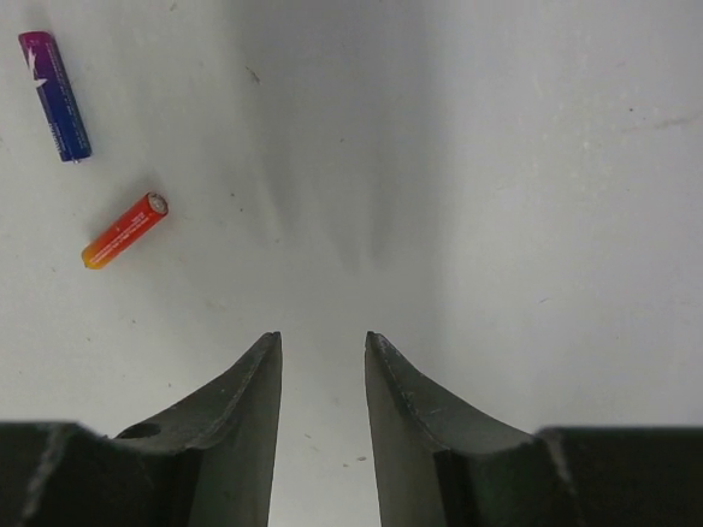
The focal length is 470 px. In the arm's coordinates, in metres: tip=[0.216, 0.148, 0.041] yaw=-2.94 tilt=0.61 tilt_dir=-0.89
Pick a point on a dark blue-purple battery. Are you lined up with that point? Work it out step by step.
Dark blue-purple battery: at (39, 47)
Where the gripper would land if it went straight down: (346, 312)
Offset right in the picture ≈ -0.106 m
Offset up in the picture ≈ 0.092 m
Picture right, in the arm's axes = (cos(yaw), sin(yaw)) = (cos(-2.94), sin(-2.94)) = (-0.980, -0.200)
Picture up, in the arm's axes = (-sin(yaw), cos(yaw)) = (0.200, -0.980)
Move = offset right × picture right + offset up × picture up = -0.106 × (-0.980, -0.200) + 0.092 × (0.200, -0.980) = (0.122, -0.069) m
Target = tip + move = (0.216, 0.148) + (0.122, -0.069) = (0.338, 0.079) m
Length of the move = √(0.122² + (-0.069)²) = 0.140 m
Lined up (within 0.02 m)? 0.140 ≥ 0.02, so no
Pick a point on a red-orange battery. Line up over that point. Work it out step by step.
Red-orange battery: at (151, 207)
Where the gripper would land if it went straight down: (346, 312)
Offset right in the picture ≈ -0.070 m
Offset up in the picture ≈ 0.038 m
Picture right, in the arm's axes = (cos(yaw), sin(yaw)) = (cos(-2.94), sin(-2.94)) = (-0.980, -0.200)
Picture up, in the arm's axes = (-sin(yaw), cos(yaw)) = (0.200, -0.980)
Move = offset right × picture right + offset up × picture up = -0.070 × (-0.980, -0.200) + 0.038 × (0.200, -0.980) = (0.076, -0.023) m
Target = tip + move = (0.216, 0.148) + (0.076, -0.023) = (0.292, 0.125) m
Length of the move = √(0.076² + (-0.023)²) = 0.079 m
Lined up to begin with (within 0.02 m)? 0.079 ≥ 0.02, so no
